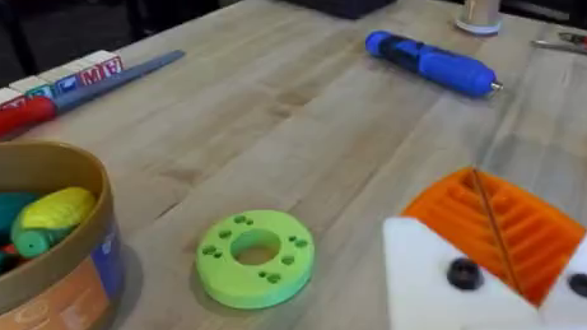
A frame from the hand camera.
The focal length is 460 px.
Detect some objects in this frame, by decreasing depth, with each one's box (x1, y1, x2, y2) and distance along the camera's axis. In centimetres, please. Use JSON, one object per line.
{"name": "blue electric screwdriver", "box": [365, 31, 502, 98], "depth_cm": 59.4}
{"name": "green plastic disc", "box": [196, 210, 315, 310], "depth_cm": 36.5}
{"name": "yellow toy corn", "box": [11, 187, 97, 259], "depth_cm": 24.7}

